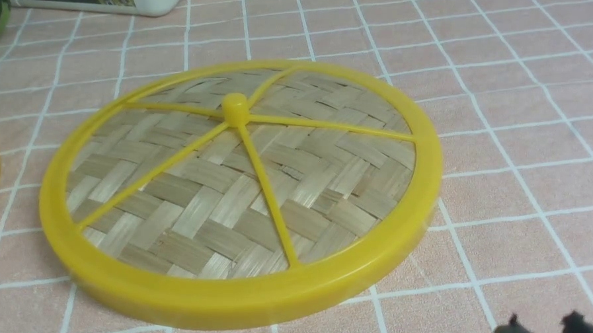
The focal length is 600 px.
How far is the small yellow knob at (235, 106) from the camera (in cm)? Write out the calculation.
True size ≈ 1.9 cm
Edge pixels: (233, 93), (239, 126)
Size in pixels = √((239 − 233)² + (126 − 93)²) = 34 px
Depth = focal length × true size ÷ size in pixels = 600 × 1.9 ÷ 34 = 33.5 cm
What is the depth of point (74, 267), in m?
0.28
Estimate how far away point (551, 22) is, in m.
0.47
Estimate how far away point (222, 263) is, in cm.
27.6
